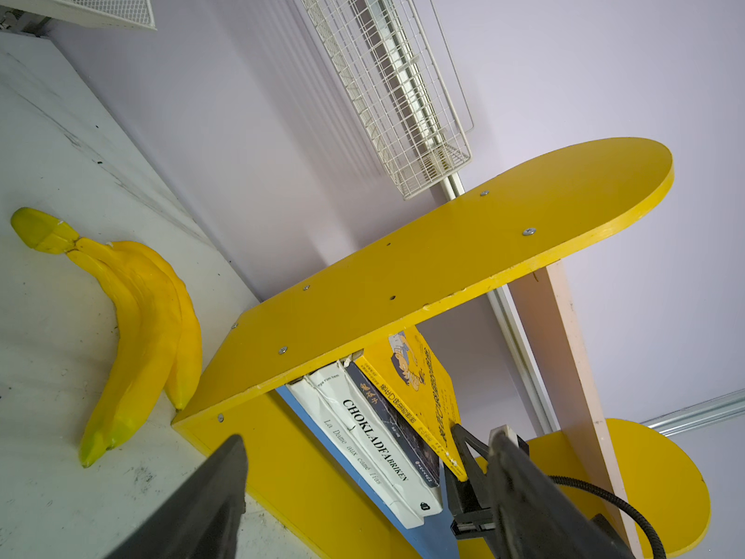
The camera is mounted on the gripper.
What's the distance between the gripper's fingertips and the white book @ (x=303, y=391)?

The gap from the gripper tips to the white book @ (x=303, y=391) is around 0.227 meters.

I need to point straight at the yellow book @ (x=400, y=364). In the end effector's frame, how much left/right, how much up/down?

In the end effector's frame, pointing the fingers straight at the yellow book @ (x=400, y=364) calls for a shift of 0.032 meters to the right and 0.159 meters down.

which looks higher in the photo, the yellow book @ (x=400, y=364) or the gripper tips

The yellow book @ (x=400, y=364) is higher in the photo.

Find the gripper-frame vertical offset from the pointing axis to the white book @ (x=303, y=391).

The TCP, moving up or down in the end effector's frame to center on the white book @ (x=303, y=391), needs to go 0.143 meters down.

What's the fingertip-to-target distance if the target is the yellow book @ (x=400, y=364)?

The yellow book @ (x=400, y=364) sits 0.271 meters from the gripper's fingertips.

